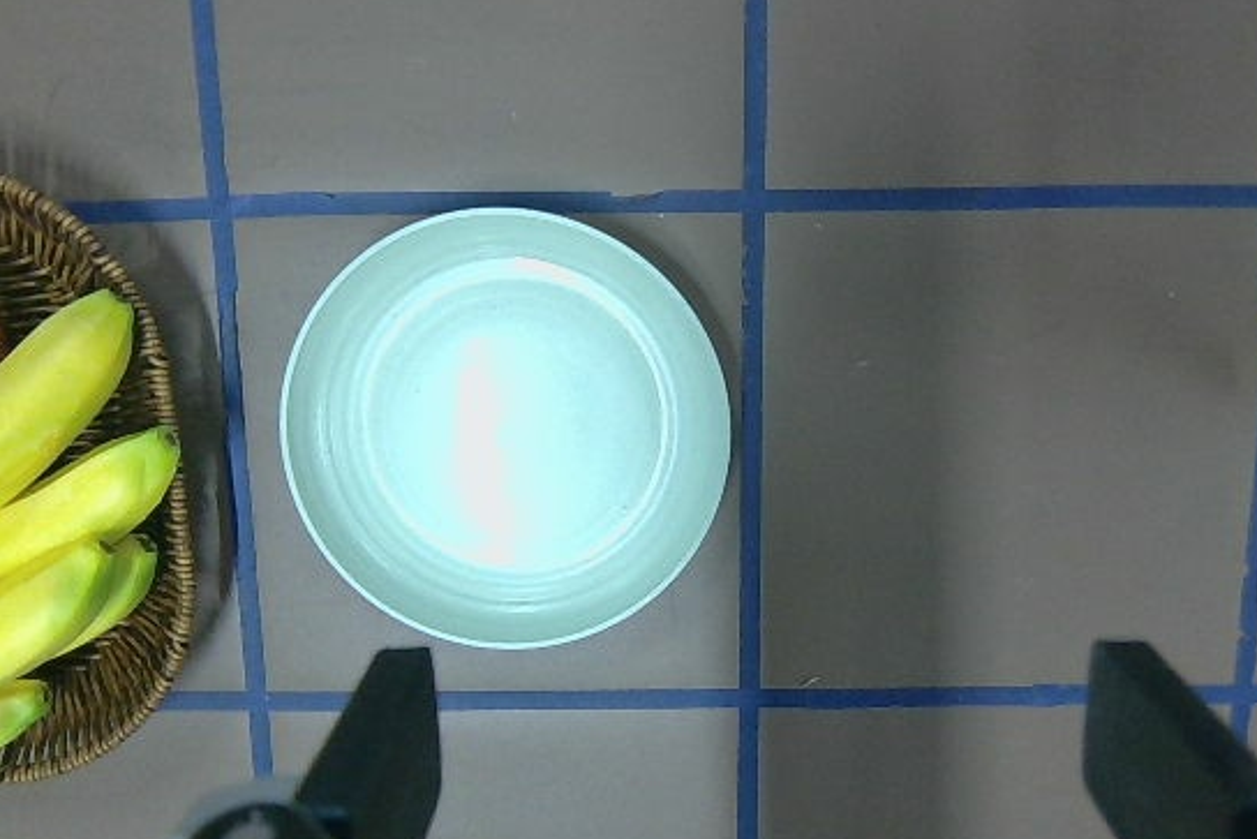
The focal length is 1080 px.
1. how wide the plate is? Give it in mm. Just the number.
199
